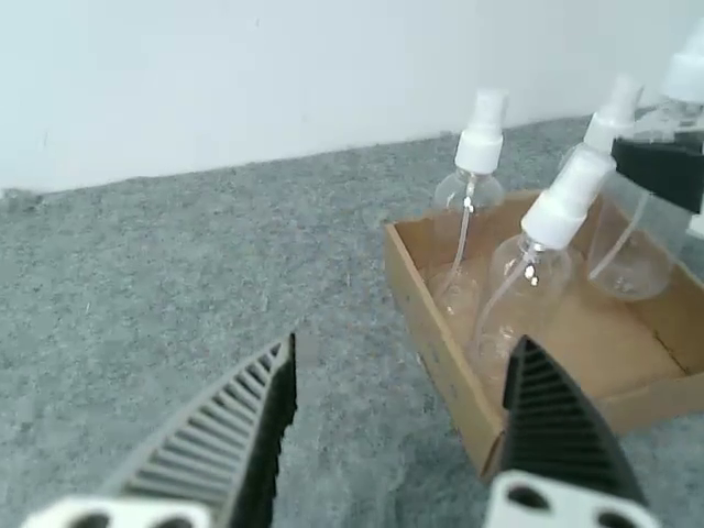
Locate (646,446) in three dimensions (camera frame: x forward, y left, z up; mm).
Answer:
(258, -153, -92)

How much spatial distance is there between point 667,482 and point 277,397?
23.1 cm

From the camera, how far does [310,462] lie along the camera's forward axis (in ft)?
0.821

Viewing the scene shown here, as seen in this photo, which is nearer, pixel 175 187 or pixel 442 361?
pixel 442 361

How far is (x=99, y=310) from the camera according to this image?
32.2 cm

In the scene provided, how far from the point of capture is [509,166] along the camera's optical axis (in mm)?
472

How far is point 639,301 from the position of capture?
0.319m

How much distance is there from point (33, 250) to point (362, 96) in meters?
0.307

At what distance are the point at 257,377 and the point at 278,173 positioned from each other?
332 millimetres

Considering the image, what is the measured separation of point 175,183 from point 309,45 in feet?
0.541

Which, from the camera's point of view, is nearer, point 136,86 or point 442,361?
point 442,361

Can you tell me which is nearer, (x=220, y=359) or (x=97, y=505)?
(x=97, y=505)

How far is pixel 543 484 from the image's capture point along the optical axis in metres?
0.077

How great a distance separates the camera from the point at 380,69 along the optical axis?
1.511 ft

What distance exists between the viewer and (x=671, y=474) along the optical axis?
24.5 centimetres

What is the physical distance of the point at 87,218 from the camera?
0.384m

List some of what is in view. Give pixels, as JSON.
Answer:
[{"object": "neighbour bottle", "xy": [622, 249]}]

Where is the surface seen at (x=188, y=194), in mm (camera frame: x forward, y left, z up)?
(402, 131, 60)
